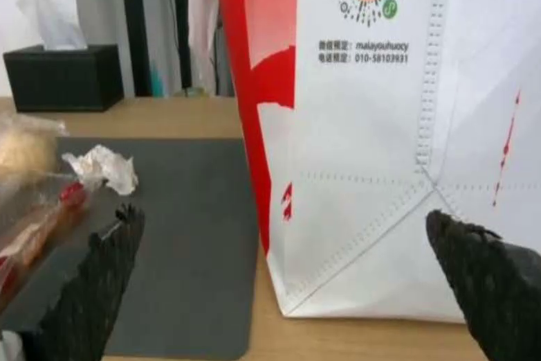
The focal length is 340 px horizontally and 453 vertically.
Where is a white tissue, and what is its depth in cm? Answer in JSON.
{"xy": [100, 164], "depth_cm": 45.7}
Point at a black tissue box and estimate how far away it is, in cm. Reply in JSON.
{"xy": [49, 81], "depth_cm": 74.5}
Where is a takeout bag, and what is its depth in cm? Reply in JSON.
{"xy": [402, 95], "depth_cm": 22.3}
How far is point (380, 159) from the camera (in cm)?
23.6
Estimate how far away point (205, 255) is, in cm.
35.3
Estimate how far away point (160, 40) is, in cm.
123.4
